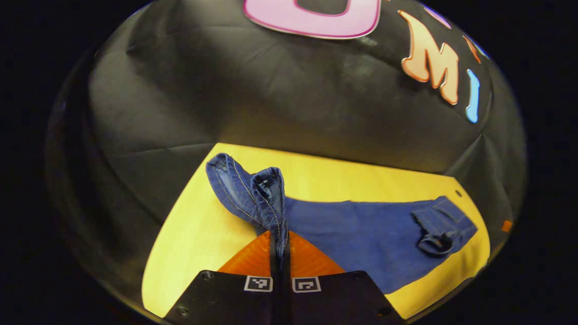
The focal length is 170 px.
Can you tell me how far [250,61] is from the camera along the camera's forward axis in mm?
257

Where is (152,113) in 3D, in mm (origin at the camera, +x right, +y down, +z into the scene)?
(-321, -134, 268)

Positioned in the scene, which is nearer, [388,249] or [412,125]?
[388,249]

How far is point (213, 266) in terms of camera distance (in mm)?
154

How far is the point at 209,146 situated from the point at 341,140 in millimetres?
333

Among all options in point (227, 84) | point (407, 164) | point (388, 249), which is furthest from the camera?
point (407, 164)

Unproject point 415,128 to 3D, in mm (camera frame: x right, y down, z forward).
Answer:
(373, -115, 367)

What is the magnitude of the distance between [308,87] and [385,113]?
20.6cm

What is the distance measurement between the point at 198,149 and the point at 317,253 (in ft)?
1.26

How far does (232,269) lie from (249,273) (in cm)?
1.1

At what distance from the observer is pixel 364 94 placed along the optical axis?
31.1 centimetres

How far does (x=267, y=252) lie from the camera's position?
3.86 inches

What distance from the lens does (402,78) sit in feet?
0.90

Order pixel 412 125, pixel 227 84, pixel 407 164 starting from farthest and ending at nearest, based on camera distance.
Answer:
pixel 407 164, pixel 412 125, pixel 227 84

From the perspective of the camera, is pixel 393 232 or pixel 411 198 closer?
pixel 393 232

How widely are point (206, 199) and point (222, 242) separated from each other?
0.10 meters

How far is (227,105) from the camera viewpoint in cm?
31.7

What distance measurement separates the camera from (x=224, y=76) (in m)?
0.27

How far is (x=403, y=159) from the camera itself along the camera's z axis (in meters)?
0.45

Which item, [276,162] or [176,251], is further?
[276,162]

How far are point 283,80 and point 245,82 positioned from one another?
78 millimetres

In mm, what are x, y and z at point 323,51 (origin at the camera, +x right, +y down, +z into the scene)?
(71, -250, 250)

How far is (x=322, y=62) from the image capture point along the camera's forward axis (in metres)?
0.27
